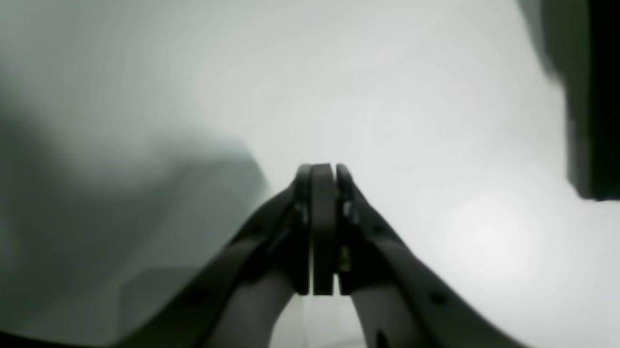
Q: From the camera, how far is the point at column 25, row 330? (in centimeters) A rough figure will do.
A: Around 16 centimeters.
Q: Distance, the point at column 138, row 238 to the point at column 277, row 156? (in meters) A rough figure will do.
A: Somewhere around 0.09 meters.
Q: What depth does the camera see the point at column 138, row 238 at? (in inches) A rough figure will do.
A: Looks like 6 inches.
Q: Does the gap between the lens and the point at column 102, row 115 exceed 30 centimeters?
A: No.
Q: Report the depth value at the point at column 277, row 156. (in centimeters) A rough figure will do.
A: That's 16 centimeters.
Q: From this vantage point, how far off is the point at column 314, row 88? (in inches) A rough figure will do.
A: Roughly 7 inches from the viewpoint.
